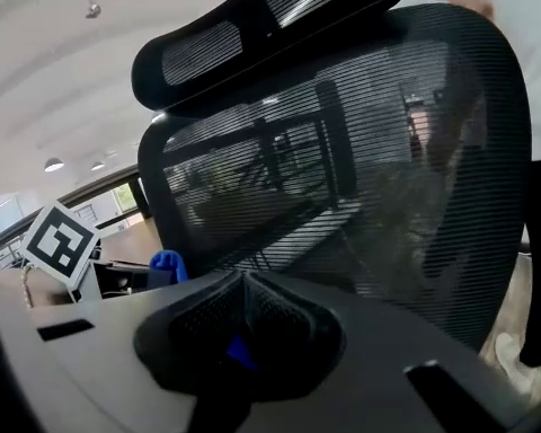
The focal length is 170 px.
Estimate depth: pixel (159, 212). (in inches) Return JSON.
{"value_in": 9.9}
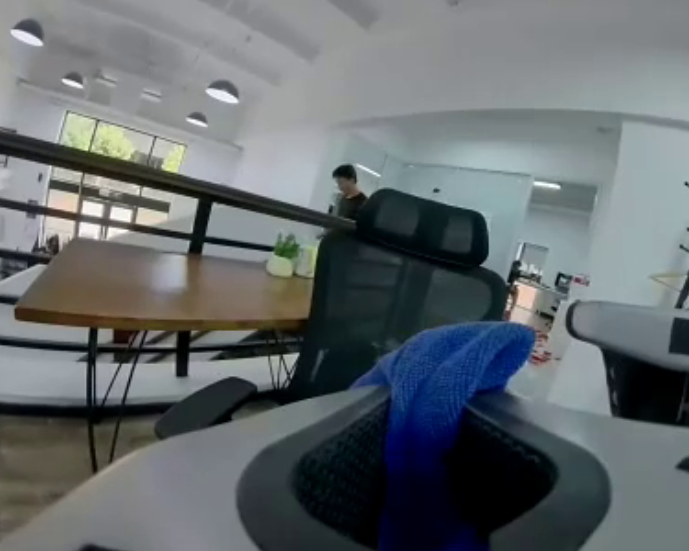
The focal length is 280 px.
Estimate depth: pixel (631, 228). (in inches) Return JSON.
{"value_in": 39.5}
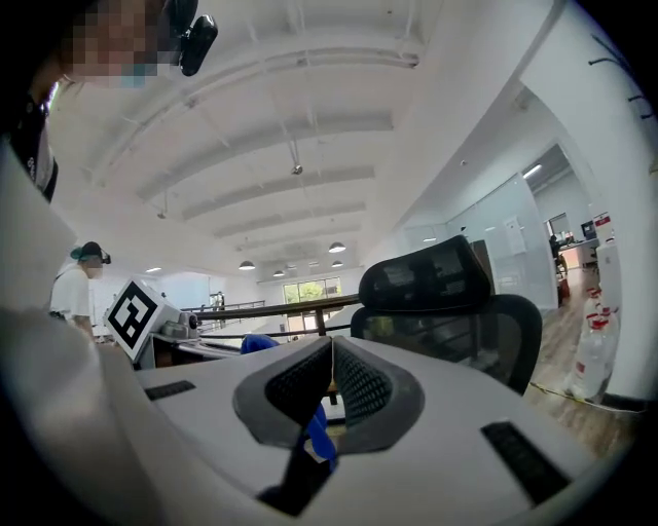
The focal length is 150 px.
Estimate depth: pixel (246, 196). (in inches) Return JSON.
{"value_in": 133.7}
